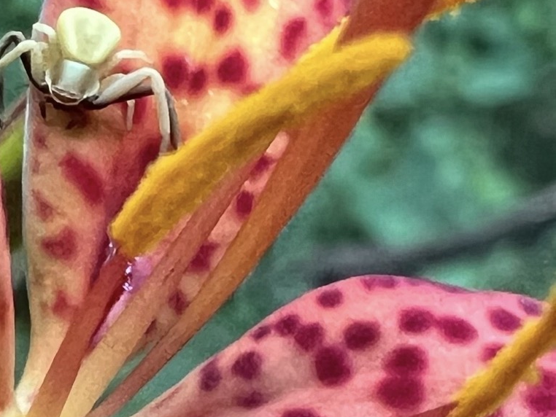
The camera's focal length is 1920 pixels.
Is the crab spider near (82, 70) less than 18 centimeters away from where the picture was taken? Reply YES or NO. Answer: YES.
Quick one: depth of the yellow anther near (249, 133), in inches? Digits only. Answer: 2.9
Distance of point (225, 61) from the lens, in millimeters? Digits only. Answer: 92
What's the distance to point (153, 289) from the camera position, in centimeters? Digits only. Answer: 8.3
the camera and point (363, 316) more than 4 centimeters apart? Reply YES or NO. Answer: YES.
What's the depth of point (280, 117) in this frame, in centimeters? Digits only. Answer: 7.3
